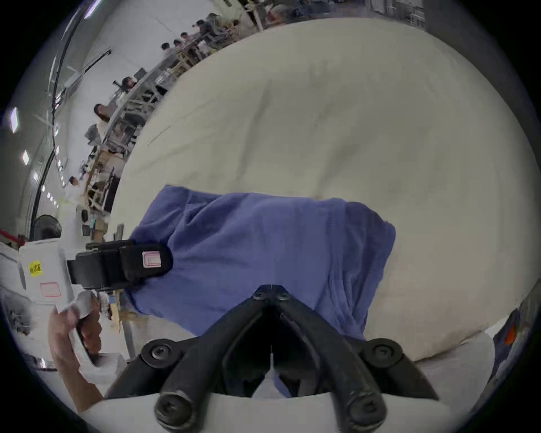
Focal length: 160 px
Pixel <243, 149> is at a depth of 9.9 in.
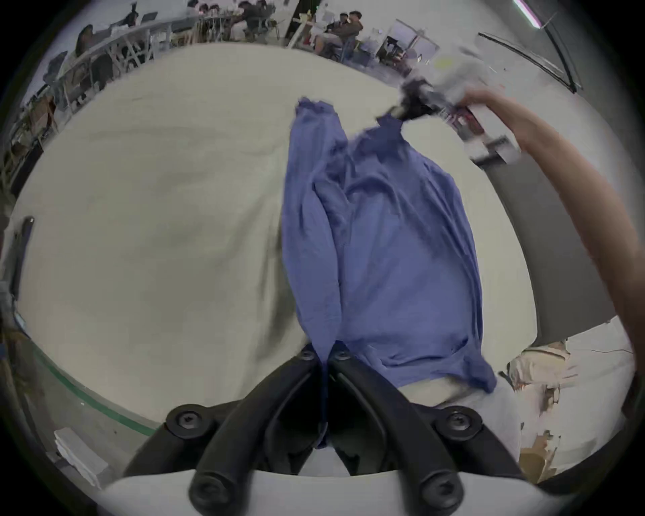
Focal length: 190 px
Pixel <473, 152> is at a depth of 34.5 in.
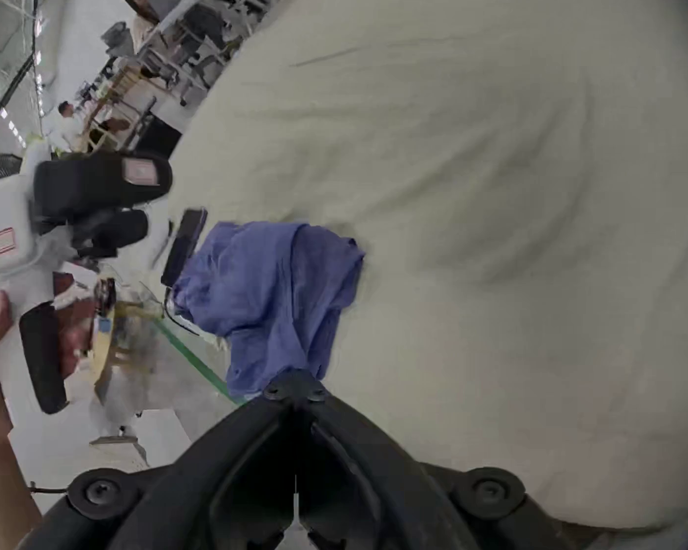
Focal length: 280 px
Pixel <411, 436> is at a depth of 9.1 in.
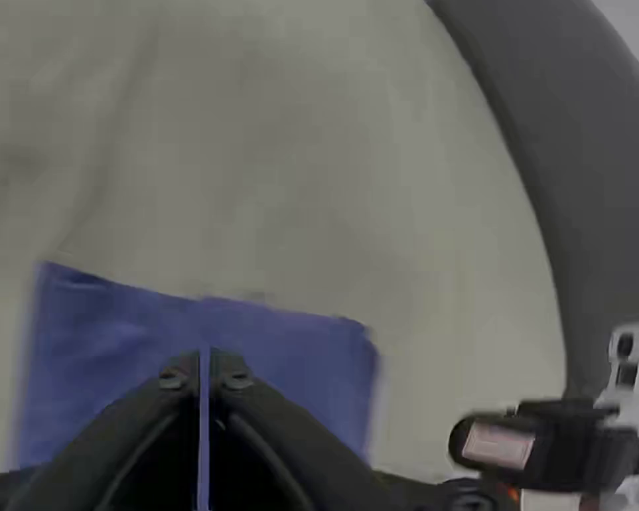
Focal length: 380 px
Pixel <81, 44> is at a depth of 9.4 in.
